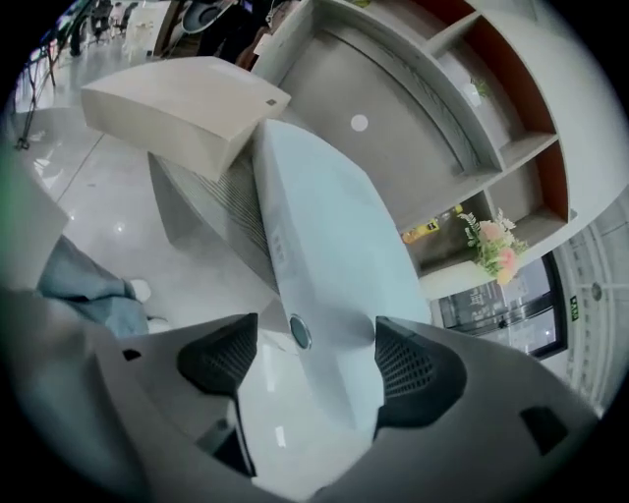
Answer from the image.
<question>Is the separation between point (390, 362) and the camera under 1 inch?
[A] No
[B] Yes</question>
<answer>A</answer>
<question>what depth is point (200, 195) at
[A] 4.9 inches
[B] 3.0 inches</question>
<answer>A</answer>
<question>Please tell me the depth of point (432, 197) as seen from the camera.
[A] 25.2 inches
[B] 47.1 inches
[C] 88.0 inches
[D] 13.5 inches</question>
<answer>D</answer>
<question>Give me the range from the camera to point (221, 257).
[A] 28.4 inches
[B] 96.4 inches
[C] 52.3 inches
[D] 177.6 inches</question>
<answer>A</answer>
